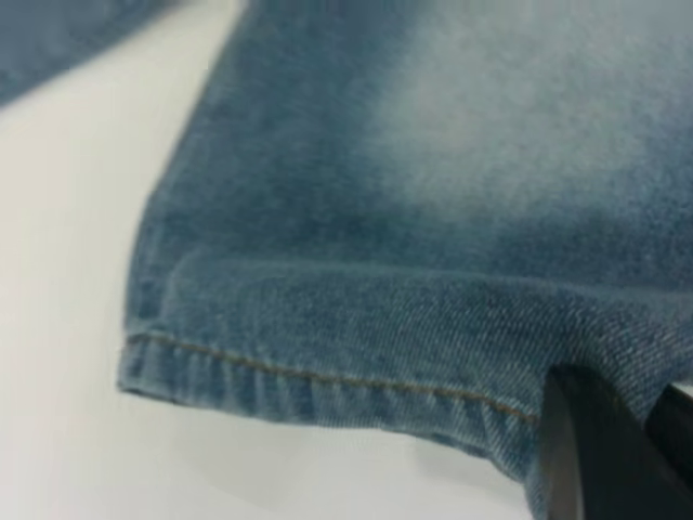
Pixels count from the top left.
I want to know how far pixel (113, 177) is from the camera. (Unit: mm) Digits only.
298
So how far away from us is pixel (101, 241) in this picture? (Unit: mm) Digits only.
301
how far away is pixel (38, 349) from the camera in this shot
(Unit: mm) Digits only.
312
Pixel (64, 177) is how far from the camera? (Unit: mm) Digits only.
304
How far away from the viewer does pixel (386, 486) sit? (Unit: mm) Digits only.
273
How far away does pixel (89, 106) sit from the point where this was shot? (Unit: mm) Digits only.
299
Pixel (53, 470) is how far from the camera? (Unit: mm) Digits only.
313
